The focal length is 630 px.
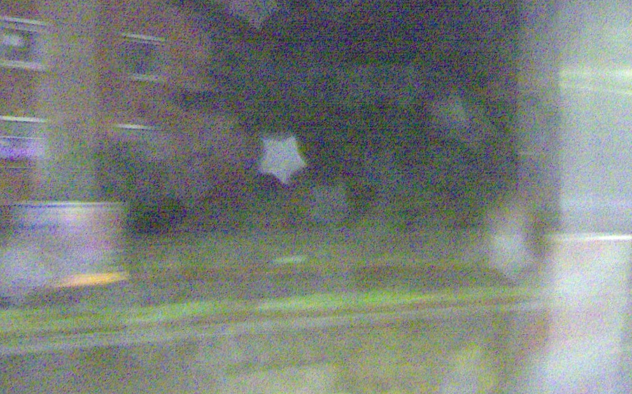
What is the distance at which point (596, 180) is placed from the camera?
123 inches

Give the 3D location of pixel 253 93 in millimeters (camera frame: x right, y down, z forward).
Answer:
(-1332, -2195, 14053)

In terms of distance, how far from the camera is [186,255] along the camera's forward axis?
1103 centimetres

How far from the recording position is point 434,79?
15.0 metres

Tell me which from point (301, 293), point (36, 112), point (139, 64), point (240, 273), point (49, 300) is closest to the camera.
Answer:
point (49, 300)

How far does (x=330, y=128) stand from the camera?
1385 cm

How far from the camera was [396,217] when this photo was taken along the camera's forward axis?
1309cm

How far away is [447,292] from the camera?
8.34 meters

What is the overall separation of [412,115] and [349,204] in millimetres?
2739

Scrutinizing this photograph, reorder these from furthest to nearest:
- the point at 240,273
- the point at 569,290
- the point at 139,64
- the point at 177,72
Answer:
1. the point at 139,64
2. the point at 177,72
3. the point at 240,273
4. the point at 569,290

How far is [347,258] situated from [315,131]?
148 inches

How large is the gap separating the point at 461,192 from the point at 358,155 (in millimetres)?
2509

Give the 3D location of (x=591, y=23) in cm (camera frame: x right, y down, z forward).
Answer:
(149, -90, 322)

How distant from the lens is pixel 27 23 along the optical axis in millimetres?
19635

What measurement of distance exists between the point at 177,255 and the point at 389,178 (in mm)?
5176

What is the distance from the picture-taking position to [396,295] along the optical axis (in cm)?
790

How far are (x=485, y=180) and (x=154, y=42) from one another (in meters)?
12.9

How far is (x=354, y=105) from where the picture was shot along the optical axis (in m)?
13.5

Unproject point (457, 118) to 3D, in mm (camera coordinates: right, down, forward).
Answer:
(3433, -1836, 14893)

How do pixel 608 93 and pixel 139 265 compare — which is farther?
pixel 139 265

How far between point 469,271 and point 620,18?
833 cm

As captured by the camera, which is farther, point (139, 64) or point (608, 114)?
point (139, 64)

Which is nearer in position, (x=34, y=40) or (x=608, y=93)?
(x=608, y=93)
